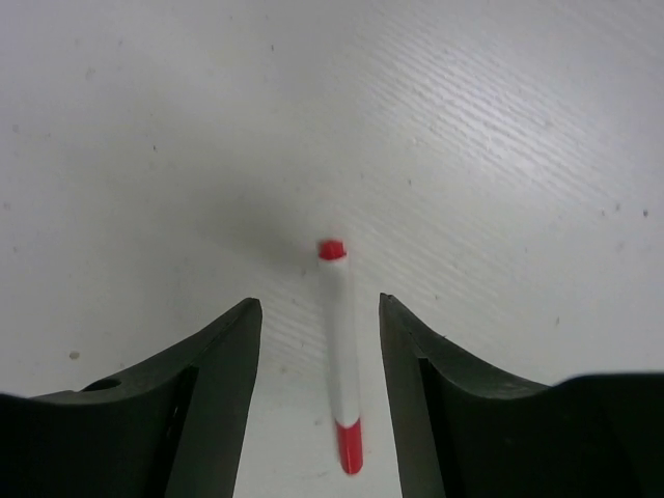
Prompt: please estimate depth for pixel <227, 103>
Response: approx. 18 centimeters

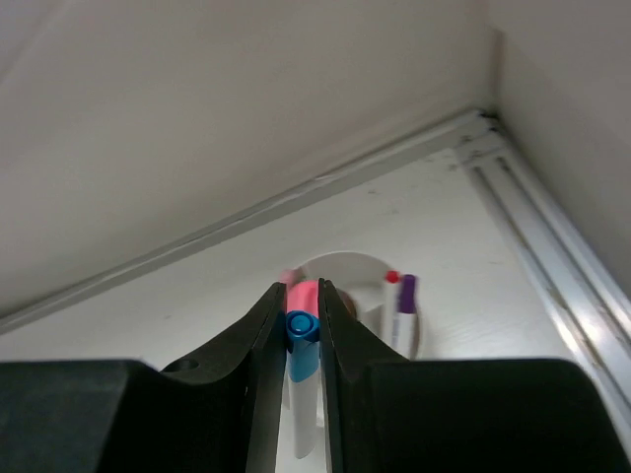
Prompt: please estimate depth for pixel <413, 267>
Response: approx. 43 centimeters

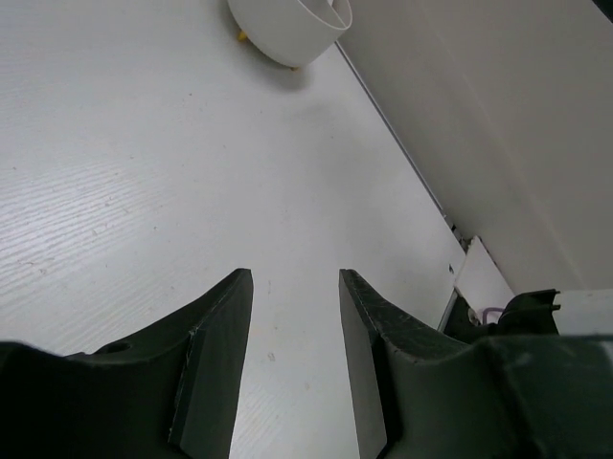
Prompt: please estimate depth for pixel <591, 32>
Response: approx. 53 centimeters

